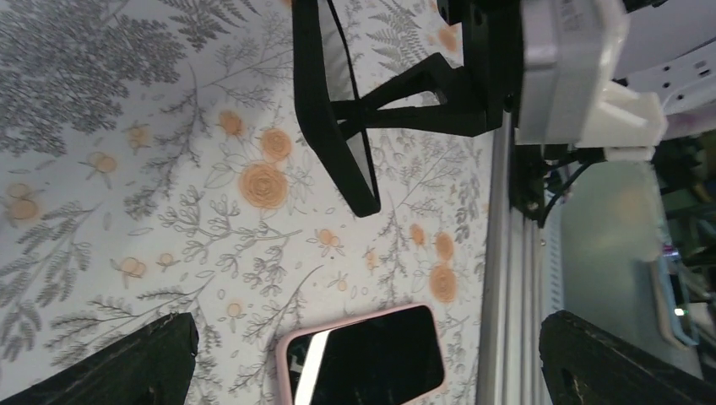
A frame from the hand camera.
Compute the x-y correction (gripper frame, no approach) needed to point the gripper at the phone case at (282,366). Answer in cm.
left: 5.5, down: 13.1
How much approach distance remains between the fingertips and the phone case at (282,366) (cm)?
10.1
